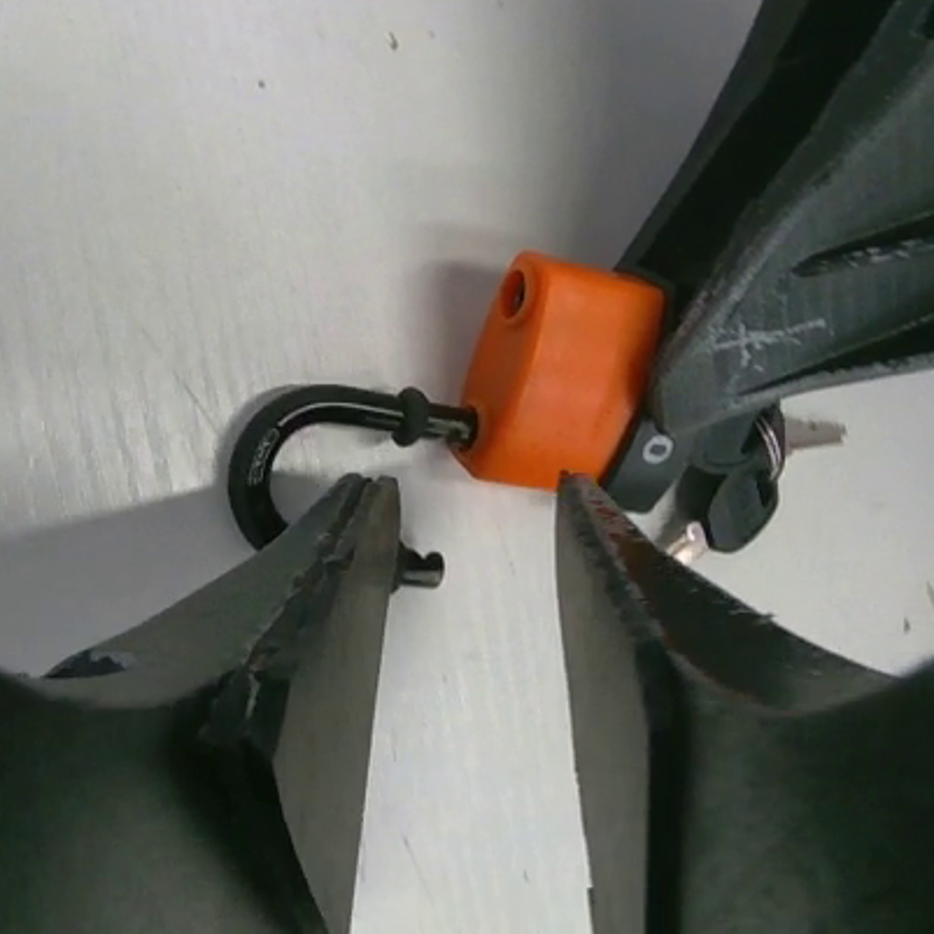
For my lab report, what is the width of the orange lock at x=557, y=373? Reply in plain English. To fit around the orange lock at x=557, y=373, the fingers should spread 3.1 centimetres.
